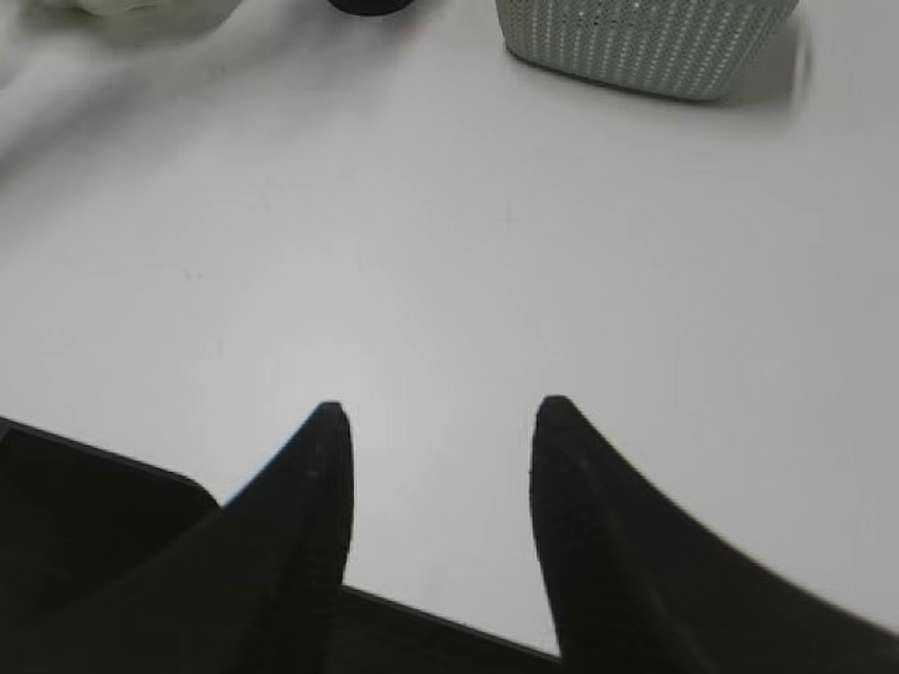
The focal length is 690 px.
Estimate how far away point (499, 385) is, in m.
0.35
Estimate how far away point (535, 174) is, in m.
0.43
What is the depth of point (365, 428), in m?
0.34
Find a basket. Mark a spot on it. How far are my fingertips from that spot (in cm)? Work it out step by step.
Where the fingertips would meet: pixel (445, 456), depth ≈ 12.1 cm
Basket: pixel (646, 34), depth ≈ 42.3 cm
Ahead = object depth - fingertip depth = 42.3 - 12.1 = 30.2 cm
Right of the fingertips ≈ 12.0 cm
Down from the fingertips ≈ -19.4 cm
Straight-line distance = √(ahead² + right² + down²) = √(30.2² + 12.0² + (-19.4)²) = 37.8 cm
